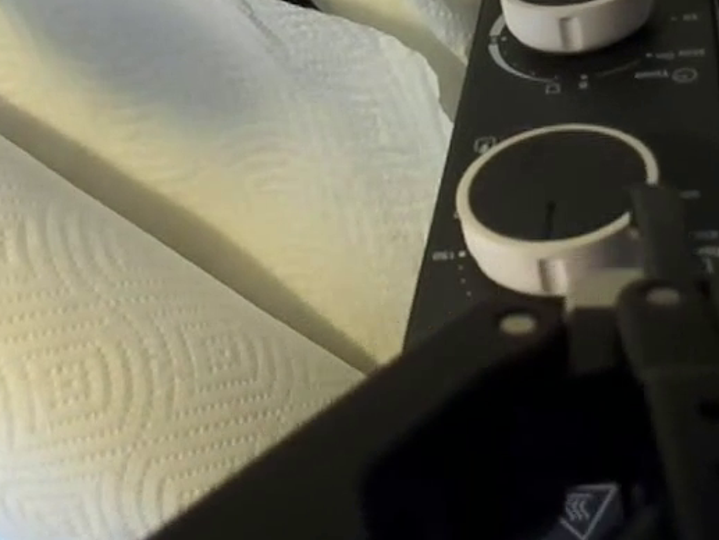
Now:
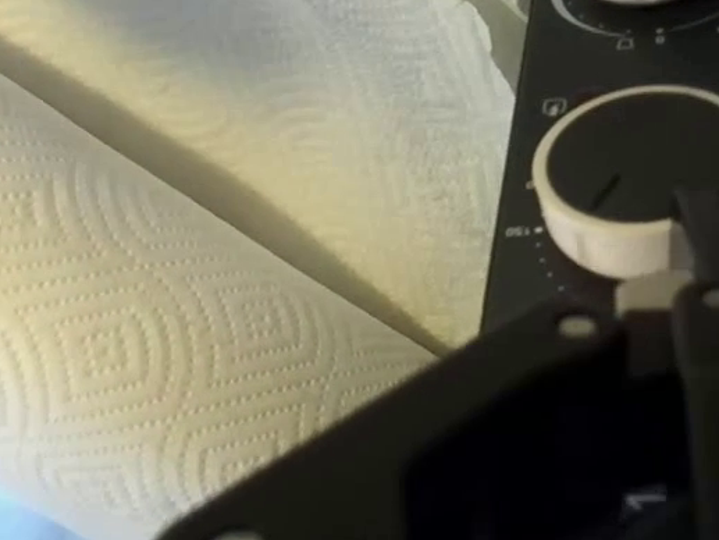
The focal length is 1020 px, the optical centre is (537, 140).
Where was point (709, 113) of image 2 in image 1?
[616, 149]
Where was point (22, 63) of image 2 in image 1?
[1, 111]
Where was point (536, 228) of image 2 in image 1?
[459, 253]
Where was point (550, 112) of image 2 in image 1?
[480, 149]
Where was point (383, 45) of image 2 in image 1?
[340, 93]
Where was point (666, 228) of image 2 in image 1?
[568, 248]
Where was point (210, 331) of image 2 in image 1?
[173, 365]
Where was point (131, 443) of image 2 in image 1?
[94, 473]
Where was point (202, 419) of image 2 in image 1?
[163, 450]
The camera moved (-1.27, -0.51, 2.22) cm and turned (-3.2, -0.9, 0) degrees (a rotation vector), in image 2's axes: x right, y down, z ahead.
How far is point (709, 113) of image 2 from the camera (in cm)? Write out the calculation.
In image 1: (616, 149)
Lens distortion: small
Without the rotation = (616, 149) rotated by (3.2, 0.9, 0) degrees = (632, 92)
Parallax in x = 632 − 709 = -77 px
Pixels from centre = 632 − 537 = 95 px
Depth = (focal length × move right − pixels from centre × move ahead) ÷ parallax = (1020 × (-1.27) − 95 × 2.22) ÷ (-77) = (-1295.4 − 210.9) ÷ (-77) = -1506.3 ÷ (-77) = 19.6 cm
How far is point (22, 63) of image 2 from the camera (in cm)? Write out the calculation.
In image 1: (1, 111)
Lens distortion: small
Without the rotation = (1, 111) rotated by (3.2, 0.9, 0) degrees = (20, 54)
Parallax in y = 54 − 63 = -9 px, too small to triangulate
Depth by eye ≈ 35.7 cm
